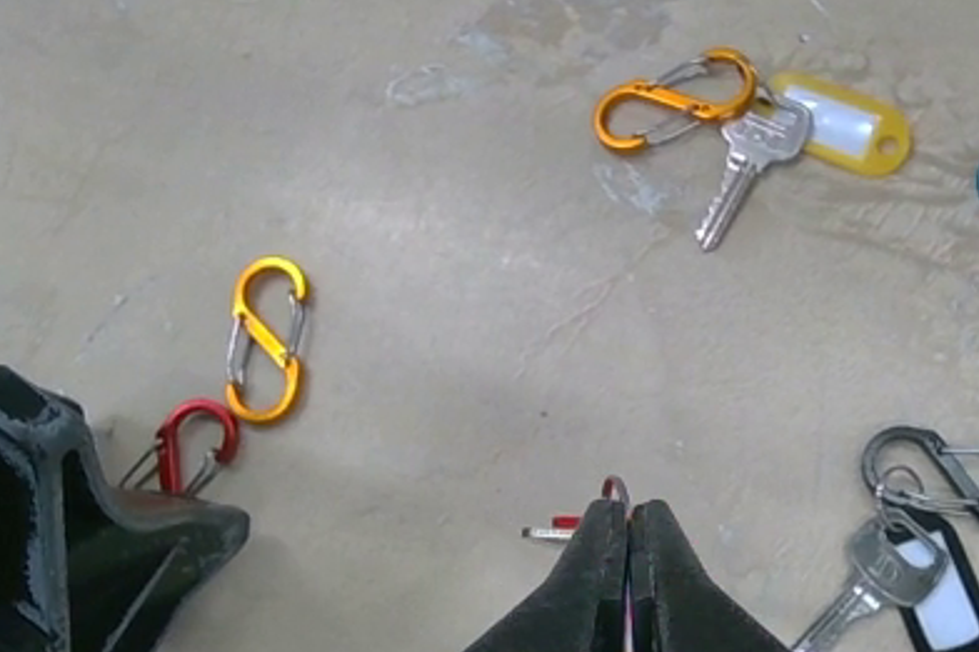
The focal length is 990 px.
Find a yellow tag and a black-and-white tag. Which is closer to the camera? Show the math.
Yellow tag: at (832, 126), depth ~ 29.3 cm
Black-and-white tag: at (925, 613), depth ~ 25.9 cm
Compare the depths: 25.9 < 29.3
Answer: black-and-white tag
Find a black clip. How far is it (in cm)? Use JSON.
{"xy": [962, 473], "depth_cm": 26.5}
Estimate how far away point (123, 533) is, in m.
0.216
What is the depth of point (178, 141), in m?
0.316
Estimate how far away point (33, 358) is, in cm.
30.3
